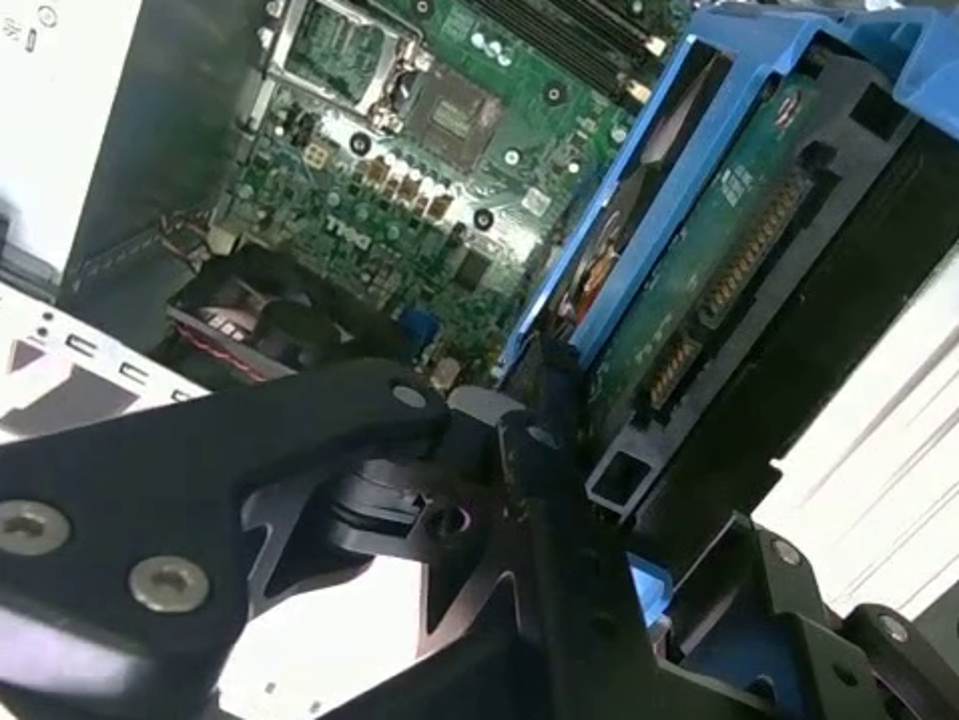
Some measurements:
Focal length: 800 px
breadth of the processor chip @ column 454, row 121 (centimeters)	4.1
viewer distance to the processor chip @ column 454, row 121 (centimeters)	40.9
